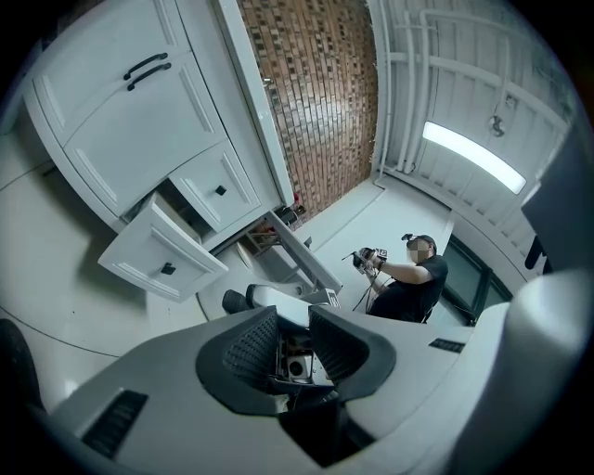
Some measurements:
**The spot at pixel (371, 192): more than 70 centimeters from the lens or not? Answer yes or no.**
yes

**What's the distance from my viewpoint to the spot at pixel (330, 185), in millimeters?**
About 1526 millimeters from the camera.

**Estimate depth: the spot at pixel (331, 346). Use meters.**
Approximately 0.080 meters.

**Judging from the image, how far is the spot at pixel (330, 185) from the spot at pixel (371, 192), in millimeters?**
Looks like 674 millimeters.

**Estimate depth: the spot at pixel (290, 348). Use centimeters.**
The depth is 14.3 centimeters.

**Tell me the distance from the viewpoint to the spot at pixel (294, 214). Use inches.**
Somewhere near 40.0 inches.

